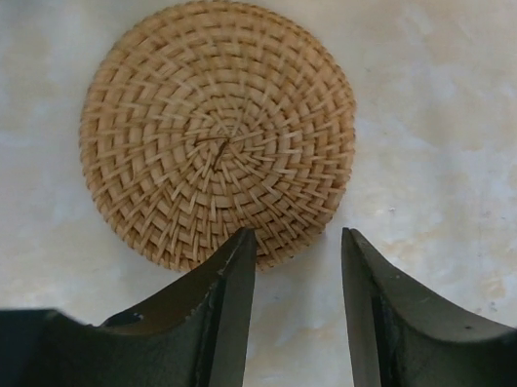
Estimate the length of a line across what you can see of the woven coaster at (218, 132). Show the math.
Physical span ≈ 10.0 cm
Opposite edges: (79, 135), (354, 135)
Apparent span = 354 - 79 = 275 px
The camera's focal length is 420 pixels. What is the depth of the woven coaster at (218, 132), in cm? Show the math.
Depth = focal length · physical span / apparent span = 420 · 10.0 / 275 = 15.3 cm
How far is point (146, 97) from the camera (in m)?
0.148
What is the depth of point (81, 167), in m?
0.149
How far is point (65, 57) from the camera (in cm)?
14.8
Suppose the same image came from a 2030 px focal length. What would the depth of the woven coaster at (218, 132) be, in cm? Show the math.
Depth = focal length · physical span / apparent span = 2030 · 10.0 / 275 = 73.8 cm
